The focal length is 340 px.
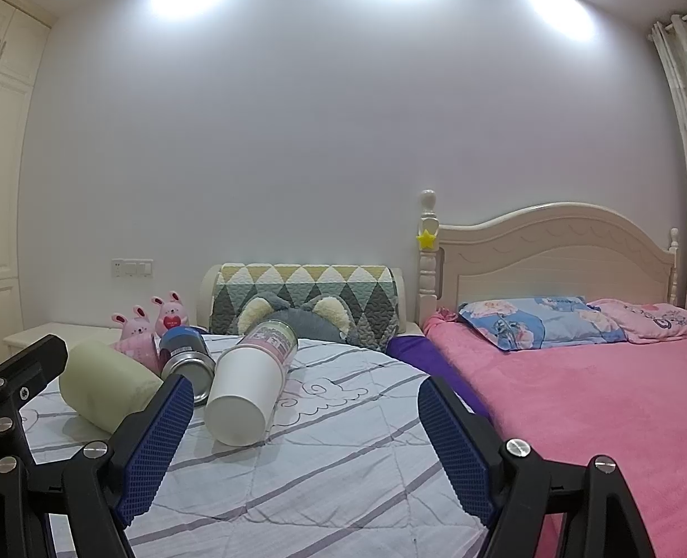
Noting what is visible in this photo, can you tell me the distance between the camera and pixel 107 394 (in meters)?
0.222

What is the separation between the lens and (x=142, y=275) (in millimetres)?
1356

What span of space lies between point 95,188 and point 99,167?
0.338ft

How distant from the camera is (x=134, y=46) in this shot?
3.943ft

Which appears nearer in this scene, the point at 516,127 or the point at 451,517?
the point at 451,517

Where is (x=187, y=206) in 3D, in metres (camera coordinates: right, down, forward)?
(-0.642, -0.310, 1.317)

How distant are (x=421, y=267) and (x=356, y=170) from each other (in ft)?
1.477

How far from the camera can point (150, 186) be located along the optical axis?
130.3cm

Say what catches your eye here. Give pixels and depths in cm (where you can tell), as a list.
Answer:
- white tumbler [249,382]: 27.7 cm
- green cup [107,385]: 22.7 cm
- pink bed [618,410]

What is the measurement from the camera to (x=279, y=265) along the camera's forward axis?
1290 mm

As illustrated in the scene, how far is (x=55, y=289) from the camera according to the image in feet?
4.455

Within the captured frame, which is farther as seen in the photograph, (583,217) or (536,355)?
(583,217)

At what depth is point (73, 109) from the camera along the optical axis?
1234 millimetres

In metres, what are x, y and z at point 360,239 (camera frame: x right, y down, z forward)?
(0.066, -0.152, 1.340)

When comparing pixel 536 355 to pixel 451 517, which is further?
pixel 536 355

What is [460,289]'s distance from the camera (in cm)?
132.6

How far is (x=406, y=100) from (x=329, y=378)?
1.235 m

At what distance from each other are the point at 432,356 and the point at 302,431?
2.293 feet
